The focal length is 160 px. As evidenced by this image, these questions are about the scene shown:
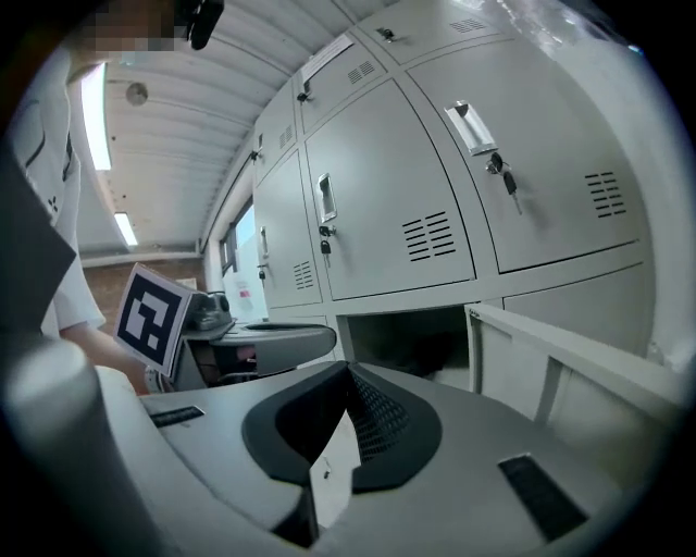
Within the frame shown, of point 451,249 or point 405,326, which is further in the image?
point 405,326

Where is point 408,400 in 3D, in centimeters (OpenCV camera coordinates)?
(2.7, 5.6, 6.1)

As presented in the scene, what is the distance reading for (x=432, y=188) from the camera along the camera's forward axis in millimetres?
206

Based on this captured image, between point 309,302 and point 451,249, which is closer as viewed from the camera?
point 451,249

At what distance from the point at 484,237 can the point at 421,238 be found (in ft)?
0.284

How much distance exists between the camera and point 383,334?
0.552m

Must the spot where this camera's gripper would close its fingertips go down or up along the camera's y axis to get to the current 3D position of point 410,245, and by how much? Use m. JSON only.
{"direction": "up", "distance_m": 0.101}

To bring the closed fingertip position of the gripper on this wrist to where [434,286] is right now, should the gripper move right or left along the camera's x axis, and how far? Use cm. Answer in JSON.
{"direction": "right", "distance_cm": 13.1}

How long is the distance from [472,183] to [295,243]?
380mm

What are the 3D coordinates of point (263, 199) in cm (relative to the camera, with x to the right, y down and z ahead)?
(-28.9, -26.6, 49.4)

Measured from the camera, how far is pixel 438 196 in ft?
0.664

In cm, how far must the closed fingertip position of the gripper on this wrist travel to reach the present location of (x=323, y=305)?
25.5

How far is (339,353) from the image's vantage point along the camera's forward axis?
1.120 ft

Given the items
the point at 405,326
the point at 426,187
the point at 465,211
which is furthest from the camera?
the point at 405,326

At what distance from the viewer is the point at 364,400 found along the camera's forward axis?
0.083m

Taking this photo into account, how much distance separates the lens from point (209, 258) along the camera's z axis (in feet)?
10.298

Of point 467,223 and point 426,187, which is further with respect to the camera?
point 426,187

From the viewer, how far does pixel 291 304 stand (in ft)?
1.413

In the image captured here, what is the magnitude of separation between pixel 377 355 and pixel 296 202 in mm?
512

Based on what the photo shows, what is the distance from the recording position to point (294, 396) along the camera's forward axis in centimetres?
6.4

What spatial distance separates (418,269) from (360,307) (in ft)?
0.410

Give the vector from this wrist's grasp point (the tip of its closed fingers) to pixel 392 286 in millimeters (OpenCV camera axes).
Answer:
(78, -38, 153)

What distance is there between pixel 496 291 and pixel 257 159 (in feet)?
2.716

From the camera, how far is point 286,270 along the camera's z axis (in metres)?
0.432

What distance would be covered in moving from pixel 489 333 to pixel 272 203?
1.933ft

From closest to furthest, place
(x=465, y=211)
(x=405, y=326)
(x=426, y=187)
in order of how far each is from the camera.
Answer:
(x=465, y=211) → (x=426, y=187) → (x=405, y=326)

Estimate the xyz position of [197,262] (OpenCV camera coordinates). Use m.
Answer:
(-4.091, -0.395, 3.518)
